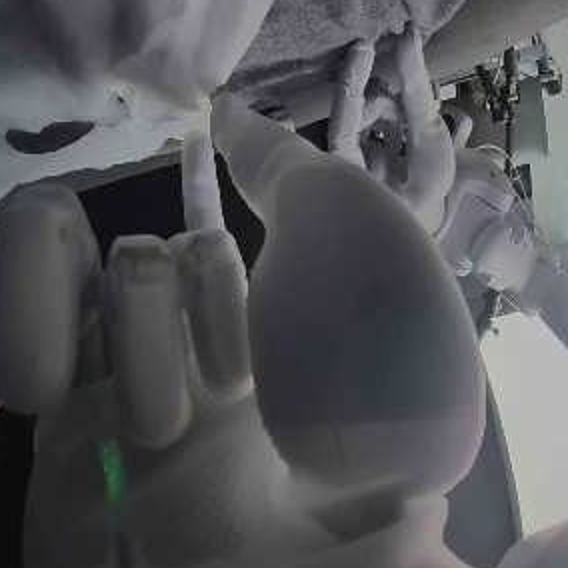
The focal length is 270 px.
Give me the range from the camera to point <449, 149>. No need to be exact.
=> 19 centimeters
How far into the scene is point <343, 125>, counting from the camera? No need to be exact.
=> 17 centimeters
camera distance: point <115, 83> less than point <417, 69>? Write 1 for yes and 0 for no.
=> 1
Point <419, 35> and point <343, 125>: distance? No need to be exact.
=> 7 centimeters
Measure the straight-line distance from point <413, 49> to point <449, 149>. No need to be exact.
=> 8 centimeters
